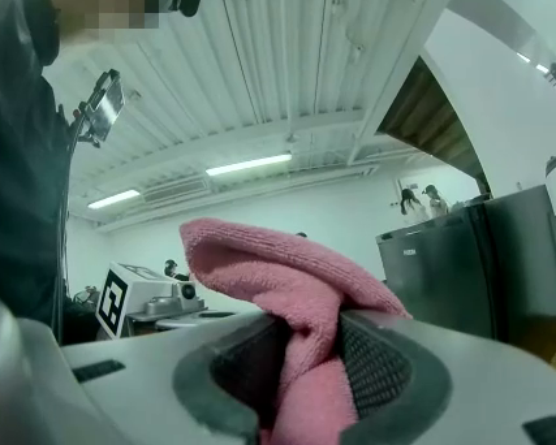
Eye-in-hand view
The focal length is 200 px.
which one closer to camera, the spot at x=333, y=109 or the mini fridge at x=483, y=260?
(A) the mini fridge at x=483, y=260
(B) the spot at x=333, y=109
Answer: A
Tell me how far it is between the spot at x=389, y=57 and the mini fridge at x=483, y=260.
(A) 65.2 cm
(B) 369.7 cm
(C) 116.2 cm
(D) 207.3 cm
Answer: D
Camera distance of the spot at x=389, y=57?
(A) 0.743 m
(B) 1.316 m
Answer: B
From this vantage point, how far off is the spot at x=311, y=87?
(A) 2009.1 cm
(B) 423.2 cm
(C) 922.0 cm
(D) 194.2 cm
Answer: D
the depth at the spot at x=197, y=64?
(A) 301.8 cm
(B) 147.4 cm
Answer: B
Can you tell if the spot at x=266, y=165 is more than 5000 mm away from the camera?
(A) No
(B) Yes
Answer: A
